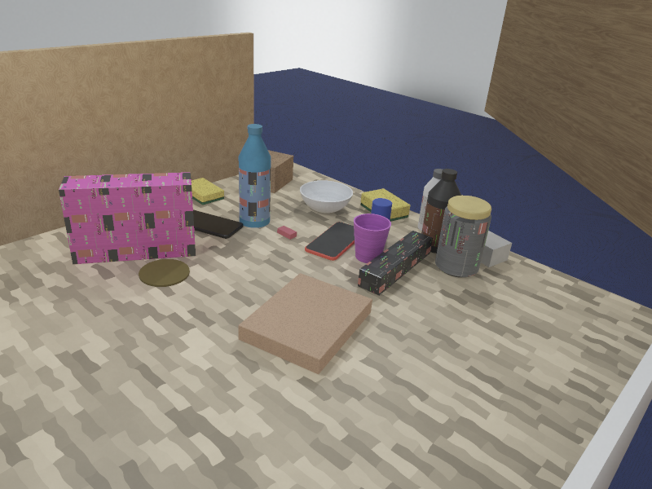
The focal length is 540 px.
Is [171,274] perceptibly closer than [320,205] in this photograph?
Yes

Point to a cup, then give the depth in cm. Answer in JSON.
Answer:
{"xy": [370, 239], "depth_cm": 104.9}

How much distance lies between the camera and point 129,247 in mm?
1022

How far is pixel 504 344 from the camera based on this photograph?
34.99 inches

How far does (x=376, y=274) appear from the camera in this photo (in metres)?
0.978

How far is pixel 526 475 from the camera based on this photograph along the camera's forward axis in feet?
2.187

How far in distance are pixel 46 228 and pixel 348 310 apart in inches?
31.74

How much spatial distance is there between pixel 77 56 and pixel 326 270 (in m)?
0.723

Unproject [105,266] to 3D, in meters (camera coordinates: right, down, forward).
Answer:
(-0.412, 0.042, 1.012)

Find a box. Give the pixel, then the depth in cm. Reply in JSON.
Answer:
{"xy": [394, 262], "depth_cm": 101.7}

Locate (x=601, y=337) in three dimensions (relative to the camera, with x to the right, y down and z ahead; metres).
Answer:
(0.469, 0.159, 0.921)

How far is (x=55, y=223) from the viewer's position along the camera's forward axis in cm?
128.6

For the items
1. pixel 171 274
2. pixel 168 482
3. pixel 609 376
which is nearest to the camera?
pixel 168 482

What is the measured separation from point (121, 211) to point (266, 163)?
305 millimetres

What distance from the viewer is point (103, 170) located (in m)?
1.326

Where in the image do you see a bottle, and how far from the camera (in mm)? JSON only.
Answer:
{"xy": [254, 180], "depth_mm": 1132}

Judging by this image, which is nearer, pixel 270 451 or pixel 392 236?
pixel 270 451

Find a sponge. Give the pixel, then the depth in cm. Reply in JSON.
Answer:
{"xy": [398, 204], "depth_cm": 126.2}

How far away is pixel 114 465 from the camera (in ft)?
2.100

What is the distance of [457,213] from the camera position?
1.004m

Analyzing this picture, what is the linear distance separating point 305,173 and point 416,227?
393 mm
